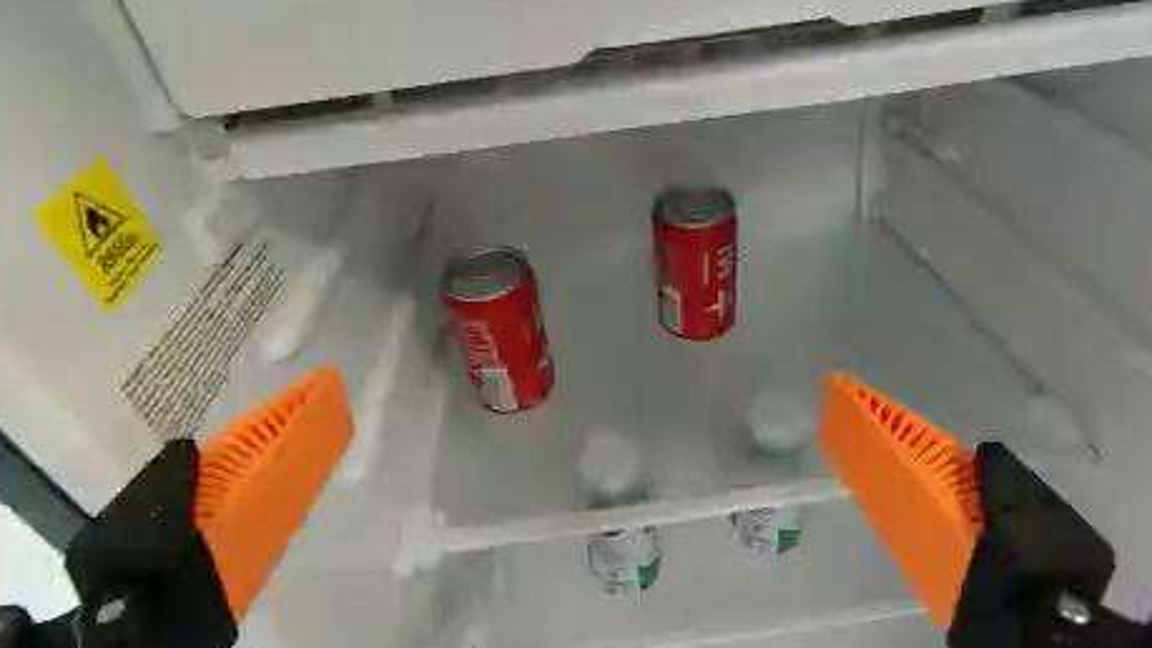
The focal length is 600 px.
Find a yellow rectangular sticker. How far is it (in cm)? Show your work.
Pixel: (94, 222)
Edge pixels: (67, 187), (140, 280)
Apparent size = sqrt((140 - 67)^2 + (280 - 187)^2) = 118 px
Real size ≈ 3.1 cm
Depth = focal length * real size / apparent size = 600 * 3.1 / 118 = 15.8 cm
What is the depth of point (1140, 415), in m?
0.298
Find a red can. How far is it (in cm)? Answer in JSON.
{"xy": [495, 310], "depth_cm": 35.0}
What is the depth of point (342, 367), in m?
0.289
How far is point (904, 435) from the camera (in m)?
0.146
